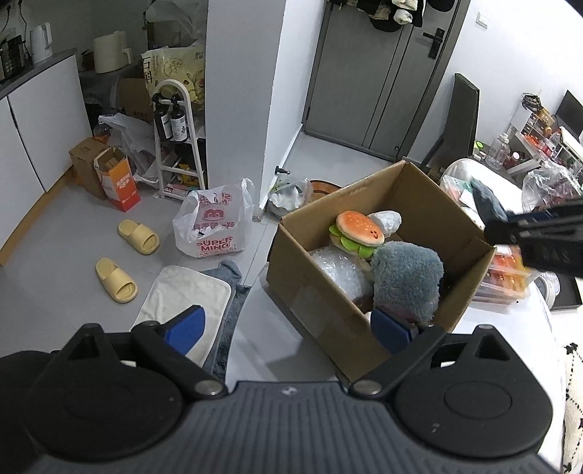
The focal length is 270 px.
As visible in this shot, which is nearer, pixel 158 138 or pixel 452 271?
pixel 452 271

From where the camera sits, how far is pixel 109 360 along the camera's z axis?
0.202 ft

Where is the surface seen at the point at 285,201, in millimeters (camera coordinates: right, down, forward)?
(-12, -197, 1241)

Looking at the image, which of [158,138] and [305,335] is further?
[158,138]

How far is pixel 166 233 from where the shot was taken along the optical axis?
1.14m

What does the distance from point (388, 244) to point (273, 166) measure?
3.510ft

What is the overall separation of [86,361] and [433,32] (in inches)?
73.27

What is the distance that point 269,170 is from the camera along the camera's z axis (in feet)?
3.90

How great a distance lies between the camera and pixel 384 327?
12.2cm

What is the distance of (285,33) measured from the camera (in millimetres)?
660

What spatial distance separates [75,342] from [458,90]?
1.79 metres

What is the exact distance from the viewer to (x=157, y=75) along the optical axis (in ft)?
2.57

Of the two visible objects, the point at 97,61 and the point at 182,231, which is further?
the point at 97,61

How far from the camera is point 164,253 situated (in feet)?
3.55

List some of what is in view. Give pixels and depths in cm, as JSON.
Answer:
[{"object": "white table", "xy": [276, 350], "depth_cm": 24.6}]

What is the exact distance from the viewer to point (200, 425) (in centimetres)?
4.5

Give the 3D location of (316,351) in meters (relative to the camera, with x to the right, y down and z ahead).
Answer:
(0.028, 0.105, 0.249)

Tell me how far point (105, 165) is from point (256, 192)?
28.78 inches
